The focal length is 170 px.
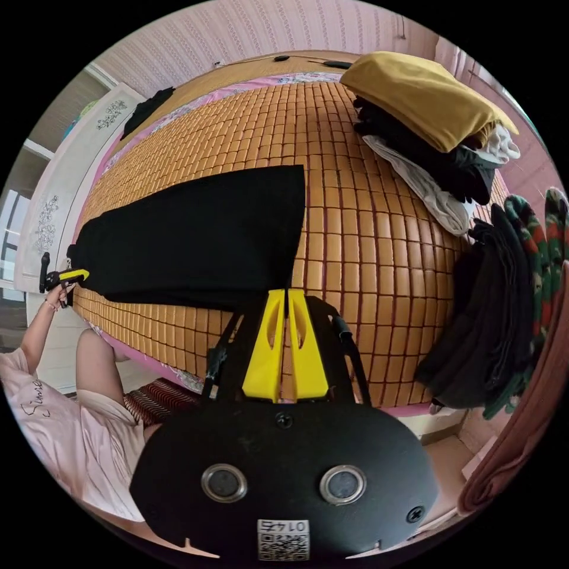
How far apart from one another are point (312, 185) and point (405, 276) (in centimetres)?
20.3

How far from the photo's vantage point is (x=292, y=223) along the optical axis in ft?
0.787

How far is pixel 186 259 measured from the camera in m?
0.259

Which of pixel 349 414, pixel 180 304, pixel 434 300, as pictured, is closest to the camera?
pixel 349 414

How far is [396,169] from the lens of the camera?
21.0 centimetres

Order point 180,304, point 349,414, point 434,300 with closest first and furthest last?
point 349,414
point 434,300
point 180,304

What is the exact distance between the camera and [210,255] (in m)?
0.253

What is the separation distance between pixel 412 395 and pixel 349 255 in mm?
245

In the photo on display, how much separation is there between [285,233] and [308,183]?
0.332ft

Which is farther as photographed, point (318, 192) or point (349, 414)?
point (318, 192)

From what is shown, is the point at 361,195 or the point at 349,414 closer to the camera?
the point at 349,414

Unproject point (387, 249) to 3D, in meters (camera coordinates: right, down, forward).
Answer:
(0.149, -0.060, 0.212)

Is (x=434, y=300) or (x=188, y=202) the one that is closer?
(x=434, y=300)

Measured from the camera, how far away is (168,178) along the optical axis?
319 mm

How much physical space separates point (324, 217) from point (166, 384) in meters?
0.739

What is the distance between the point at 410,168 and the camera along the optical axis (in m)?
0.199

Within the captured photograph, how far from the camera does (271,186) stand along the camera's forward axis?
252 mm

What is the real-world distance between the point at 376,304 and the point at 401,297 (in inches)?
1.66

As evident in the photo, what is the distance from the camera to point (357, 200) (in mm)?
226

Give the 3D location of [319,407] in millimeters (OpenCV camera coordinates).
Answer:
(11, 39, 47)

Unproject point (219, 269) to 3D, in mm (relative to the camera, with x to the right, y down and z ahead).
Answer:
(-105, -33, 249)

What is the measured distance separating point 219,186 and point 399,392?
1.547 feet

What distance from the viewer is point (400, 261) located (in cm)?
20.7
